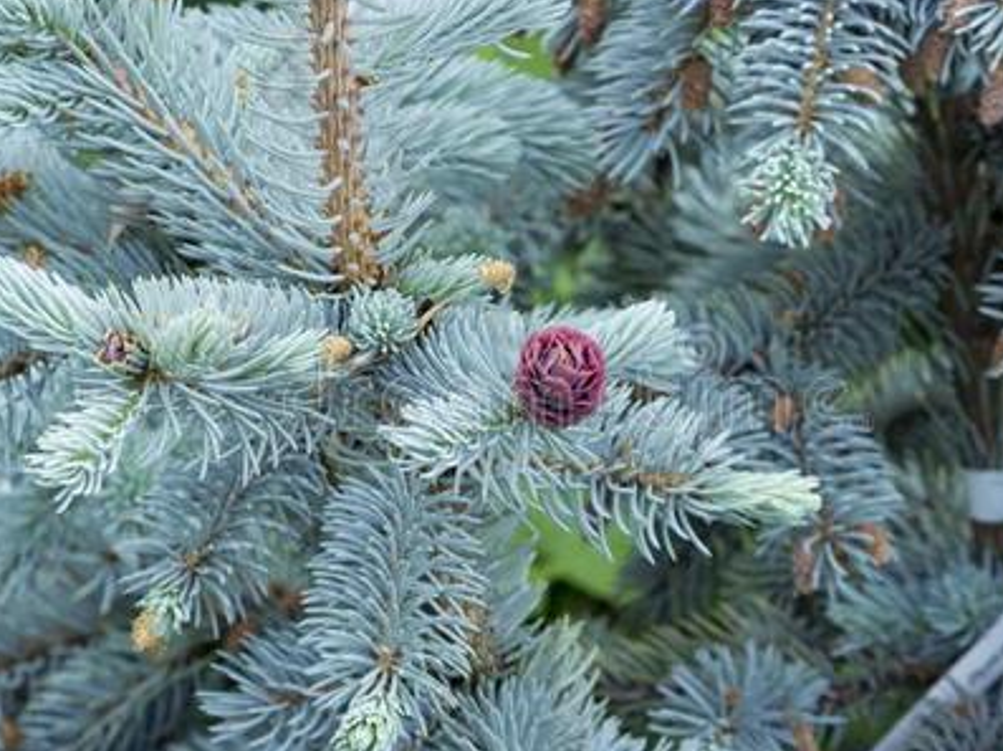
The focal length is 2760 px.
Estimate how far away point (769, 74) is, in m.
0.823
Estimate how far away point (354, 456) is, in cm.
77.7
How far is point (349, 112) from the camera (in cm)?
76.4
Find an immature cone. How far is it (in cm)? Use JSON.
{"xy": [559, 375], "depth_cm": 68.3}
